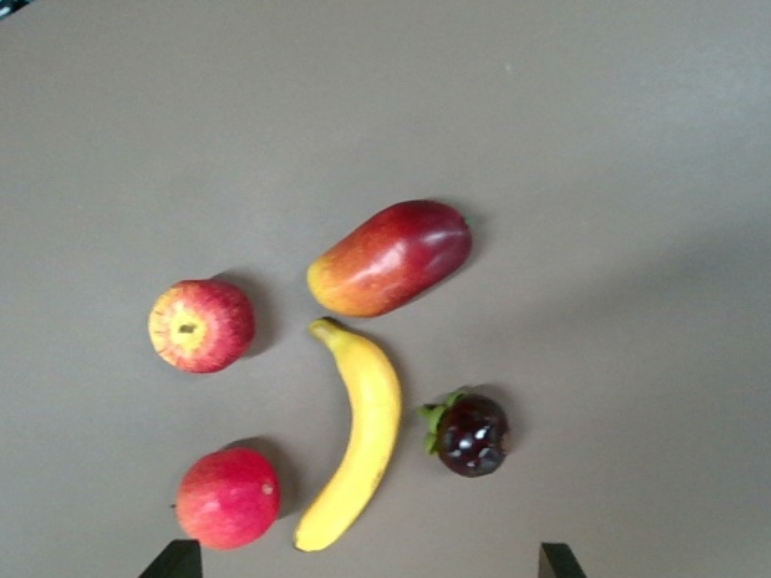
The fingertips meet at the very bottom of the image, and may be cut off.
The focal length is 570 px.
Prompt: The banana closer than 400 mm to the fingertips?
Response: yes

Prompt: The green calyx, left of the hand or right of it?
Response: In the photo, the green calyx is found to the right of the gripper.

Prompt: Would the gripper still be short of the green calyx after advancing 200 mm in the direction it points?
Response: yes

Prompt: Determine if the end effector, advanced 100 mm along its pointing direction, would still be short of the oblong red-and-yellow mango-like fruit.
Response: yes

